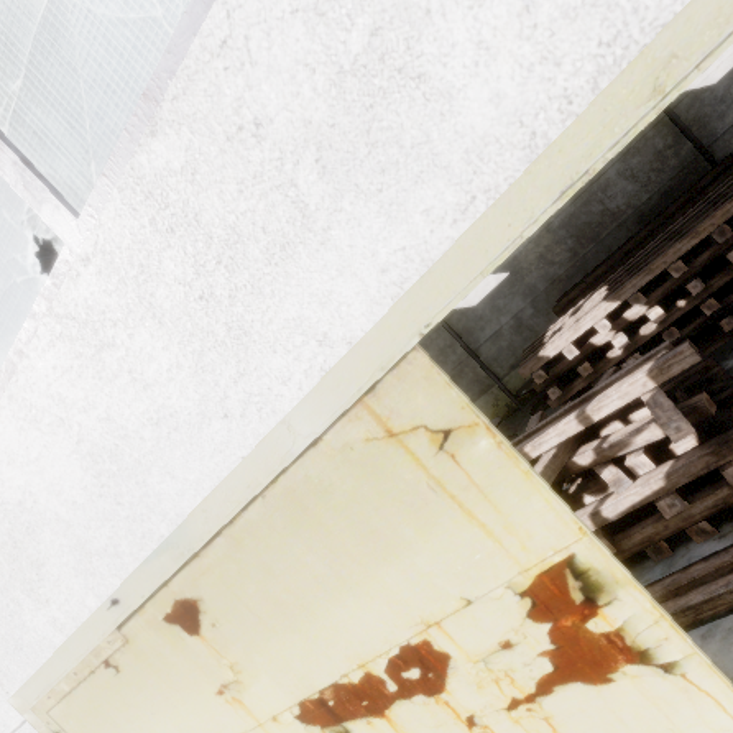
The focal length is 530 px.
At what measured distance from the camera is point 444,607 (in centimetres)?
155

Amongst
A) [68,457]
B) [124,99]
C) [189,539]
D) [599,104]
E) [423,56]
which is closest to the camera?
[599,104]

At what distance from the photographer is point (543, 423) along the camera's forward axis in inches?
286

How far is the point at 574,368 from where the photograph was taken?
39.1ft

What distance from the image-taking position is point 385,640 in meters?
1.66

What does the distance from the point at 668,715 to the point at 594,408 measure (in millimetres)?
5549

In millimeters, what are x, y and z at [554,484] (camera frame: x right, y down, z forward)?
(2711, 1727, 7452)

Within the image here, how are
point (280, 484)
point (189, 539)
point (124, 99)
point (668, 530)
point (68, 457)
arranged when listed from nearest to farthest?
point (280, 484) < point (189, 539) < point (68, 457) < point (668, 530) < point (124, 99)

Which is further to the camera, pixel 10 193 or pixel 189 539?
pixel 10 193

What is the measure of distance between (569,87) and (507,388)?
17098 millimetres

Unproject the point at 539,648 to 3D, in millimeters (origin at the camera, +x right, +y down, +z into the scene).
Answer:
(519, 846, 1485)

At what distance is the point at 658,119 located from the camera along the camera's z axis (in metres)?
14.8

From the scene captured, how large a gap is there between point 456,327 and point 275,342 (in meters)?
16.6

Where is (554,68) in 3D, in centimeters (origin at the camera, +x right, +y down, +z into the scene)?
(39, -61, 119)

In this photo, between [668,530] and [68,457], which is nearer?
[68,457]

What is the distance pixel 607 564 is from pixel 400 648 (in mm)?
728

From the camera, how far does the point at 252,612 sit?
5.95 feet

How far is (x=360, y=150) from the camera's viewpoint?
1.36 m

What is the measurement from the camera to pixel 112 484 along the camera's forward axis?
192 centimetres

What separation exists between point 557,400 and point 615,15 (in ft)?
35.4

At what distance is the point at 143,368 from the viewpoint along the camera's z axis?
5.70 feet

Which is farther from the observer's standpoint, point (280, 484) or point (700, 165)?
point (700, 165)

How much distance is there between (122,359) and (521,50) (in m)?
1.42
